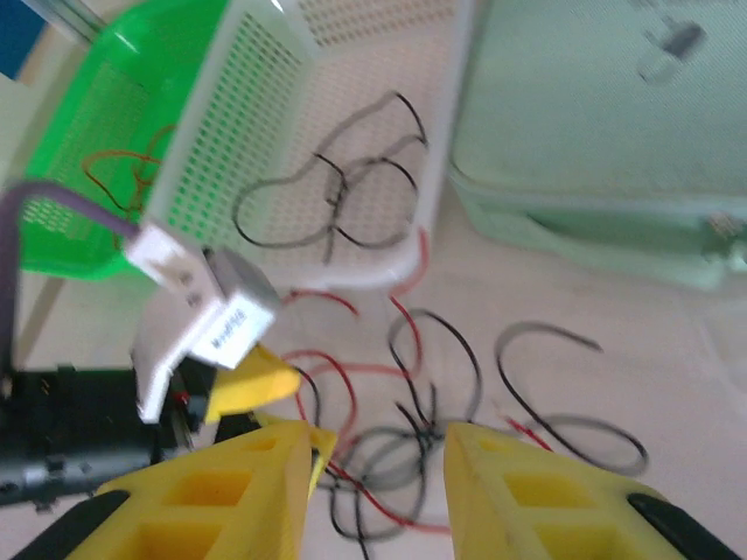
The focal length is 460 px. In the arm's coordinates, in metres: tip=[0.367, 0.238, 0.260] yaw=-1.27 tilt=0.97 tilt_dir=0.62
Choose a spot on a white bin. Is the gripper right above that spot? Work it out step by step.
White bin: pixel (222, 140)
Going straight down, the gripper lands at: (530, 476)
Offset right in the image ≈ -0.241 m
Offset up in the image ≈ 0.300 m
Image right, in the arm's axes = (cos(yaw), sin(yaw)) = (cos(-1.27), sin(-1.27)) = (0.296, -0.955)
Image up, in the arm's axes = (-sin(yaw), cos(yaw)) = (0.955, 0.296)
Move = offset right · image right + offset up · image up = -0.241 · (0.296, -0.955) + 0.300 · (0.955, 0.296) = (0.215, 0.319) m
New position = tip + move = (0.367, 0.238) + (0.215, 0.319) = (0.582, 0.557) m
Length of the move = √(0.215² + 0.319²) = 0.385 m
Lined up (within 0.02 m)? 0.385 ≥ 0.02, so no
